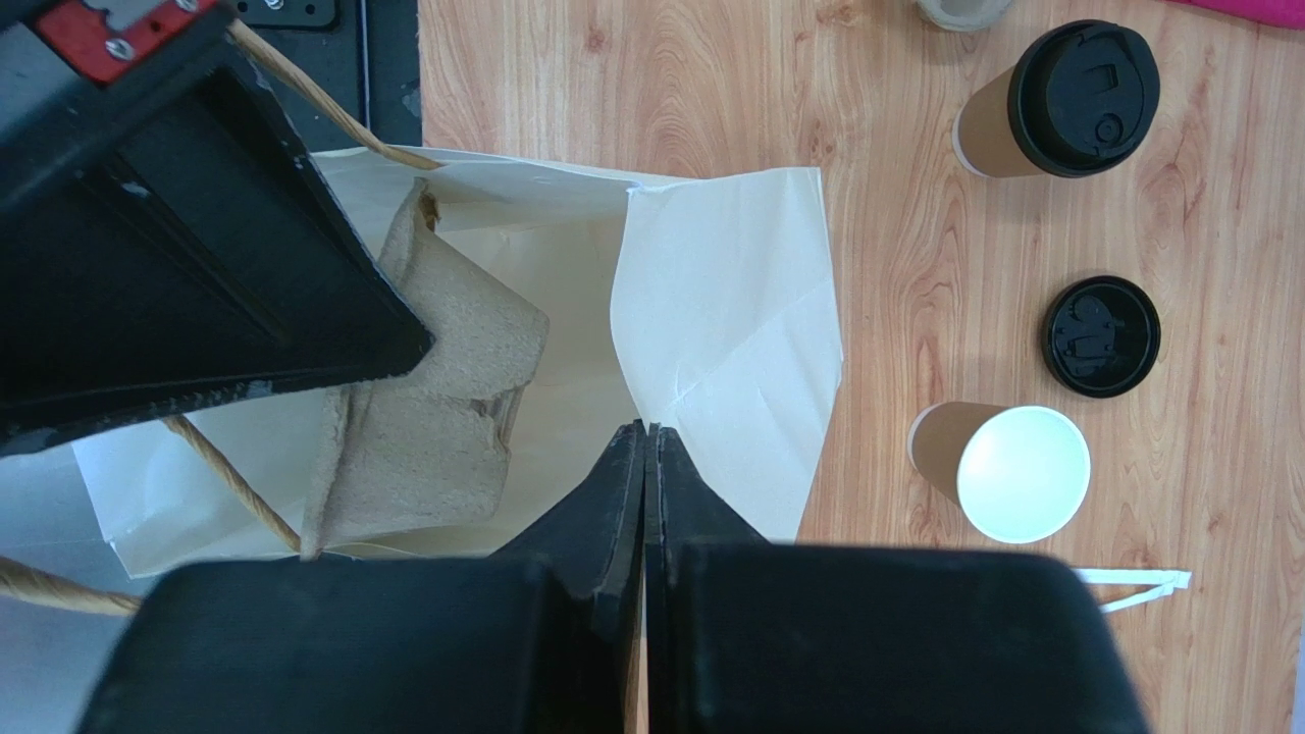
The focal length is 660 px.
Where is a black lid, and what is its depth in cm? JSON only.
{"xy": [1085, 80], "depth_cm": 37.4}
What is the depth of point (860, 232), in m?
0.475
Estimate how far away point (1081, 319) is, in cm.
49.2
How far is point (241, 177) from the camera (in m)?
0.110
